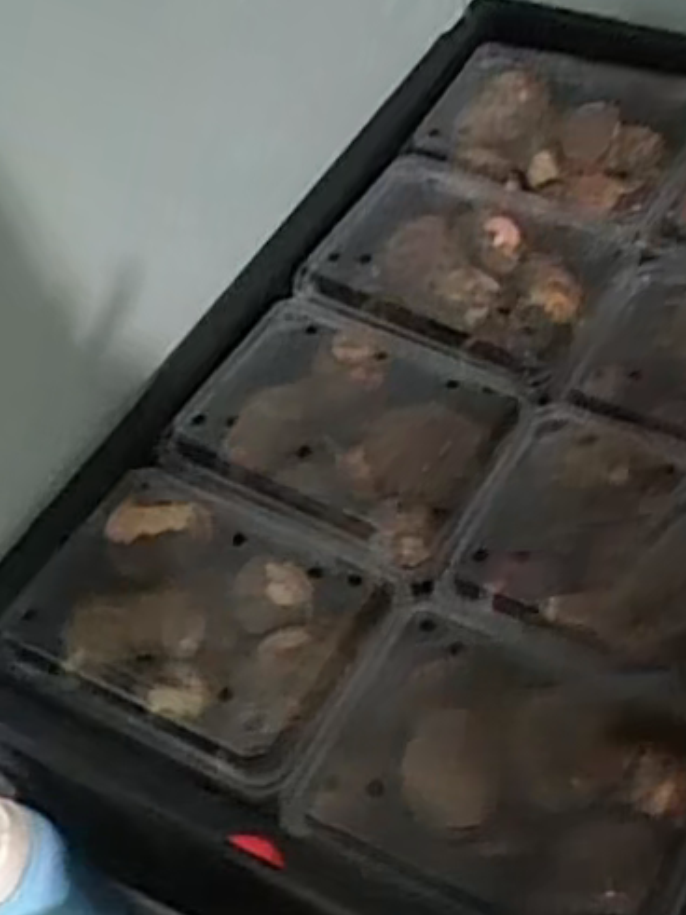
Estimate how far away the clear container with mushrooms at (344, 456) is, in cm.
65.4
